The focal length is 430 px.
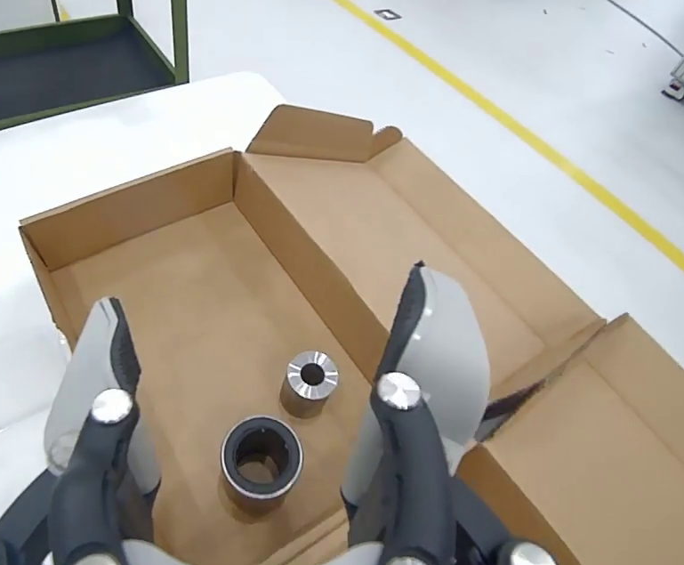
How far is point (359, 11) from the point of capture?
7.271 ft

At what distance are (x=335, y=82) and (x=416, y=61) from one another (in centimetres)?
46.6

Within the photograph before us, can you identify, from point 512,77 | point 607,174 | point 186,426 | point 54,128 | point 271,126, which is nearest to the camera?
point 186,426

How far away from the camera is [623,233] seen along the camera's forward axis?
1586mm

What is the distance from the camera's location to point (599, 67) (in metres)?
2.35

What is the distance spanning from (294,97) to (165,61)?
0.85 m

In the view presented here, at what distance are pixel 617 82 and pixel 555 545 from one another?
2642mm

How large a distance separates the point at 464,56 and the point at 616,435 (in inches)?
84.60

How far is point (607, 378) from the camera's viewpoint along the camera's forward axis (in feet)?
1.41

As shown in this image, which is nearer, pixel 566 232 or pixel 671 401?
pixel 671 401

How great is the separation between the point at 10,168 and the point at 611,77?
8.885 feet

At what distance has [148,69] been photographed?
0.88m

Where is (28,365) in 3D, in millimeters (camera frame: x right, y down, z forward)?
(-261, 68, 312)

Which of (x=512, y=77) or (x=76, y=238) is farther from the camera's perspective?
(x=512, y=77)

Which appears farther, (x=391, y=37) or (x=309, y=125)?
(x=391, y=37)

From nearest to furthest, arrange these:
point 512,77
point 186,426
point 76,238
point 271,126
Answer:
point 186,426 < point 76,238 < point 271,126 < point 512,77

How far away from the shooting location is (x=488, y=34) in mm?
2329

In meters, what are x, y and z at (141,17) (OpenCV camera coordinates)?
(-0.911, -1.216, 1.804)

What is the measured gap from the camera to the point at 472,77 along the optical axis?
2015mm

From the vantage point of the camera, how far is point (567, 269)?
4.649 feet

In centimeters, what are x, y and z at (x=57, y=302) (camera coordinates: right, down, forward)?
(-23.5, 1.6, 31.5)

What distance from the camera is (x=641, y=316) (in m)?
1.37

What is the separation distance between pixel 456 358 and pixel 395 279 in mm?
277
